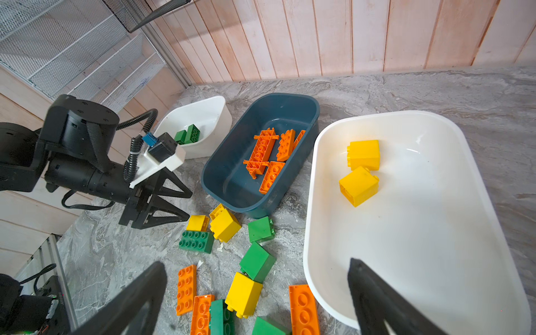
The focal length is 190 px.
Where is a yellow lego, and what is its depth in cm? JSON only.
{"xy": [244, 291], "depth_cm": 25.4}
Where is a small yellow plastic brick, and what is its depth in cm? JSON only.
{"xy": [358, 185], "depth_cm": 26.2}
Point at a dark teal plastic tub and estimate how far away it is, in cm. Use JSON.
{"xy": [281, 110], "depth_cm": 42.4}
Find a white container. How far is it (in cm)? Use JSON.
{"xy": [425, 234], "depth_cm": 22.7}
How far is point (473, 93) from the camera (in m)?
0.296
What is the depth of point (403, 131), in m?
0.270
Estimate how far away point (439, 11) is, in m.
0.320
